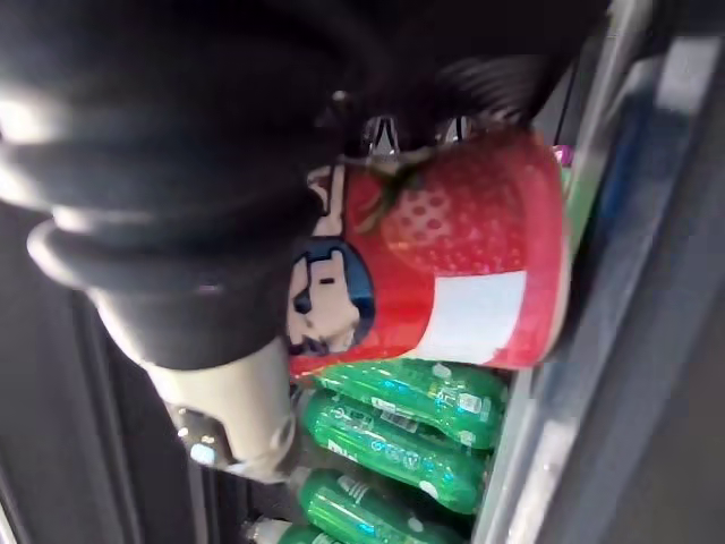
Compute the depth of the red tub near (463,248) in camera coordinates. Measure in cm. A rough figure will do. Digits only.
8
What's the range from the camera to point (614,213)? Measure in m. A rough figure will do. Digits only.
0.06
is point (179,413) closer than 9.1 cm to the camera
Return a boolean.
True
